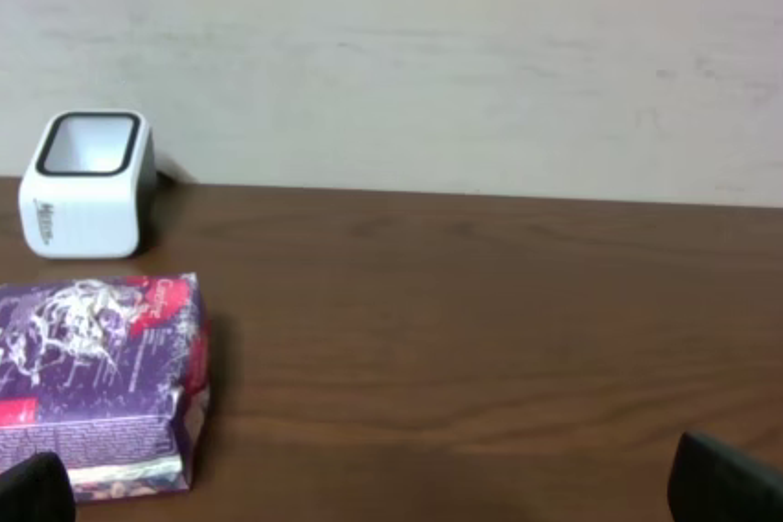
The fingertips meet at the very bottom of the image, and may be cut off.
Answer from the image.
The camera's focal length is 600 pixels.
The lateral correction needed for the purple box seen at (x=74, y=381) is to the left.
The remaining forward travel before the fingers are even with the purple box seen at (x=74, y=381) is one hundred fifty-three millimetres.
